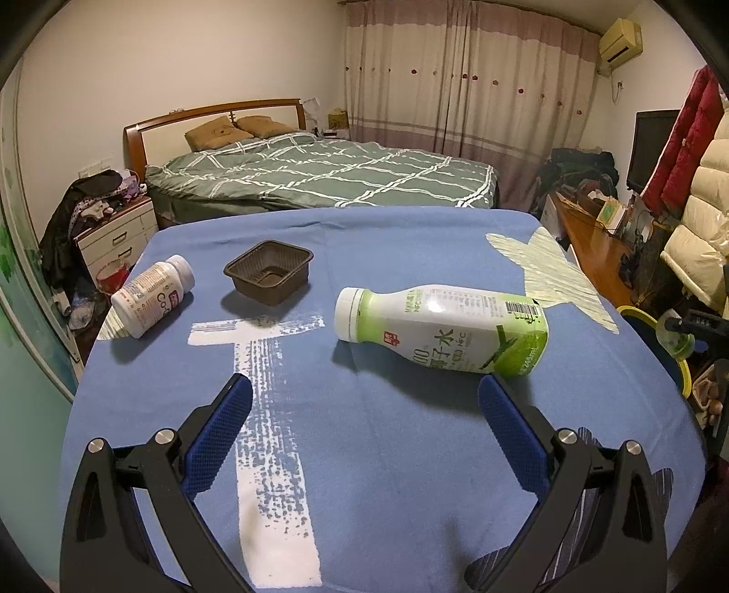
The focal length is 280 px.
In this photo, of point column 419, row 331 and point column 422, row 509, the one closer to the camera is point column 422, row 509.
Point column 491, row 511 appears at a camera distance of 11.3cm.
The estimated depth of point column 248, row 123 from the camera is 190.4cm.
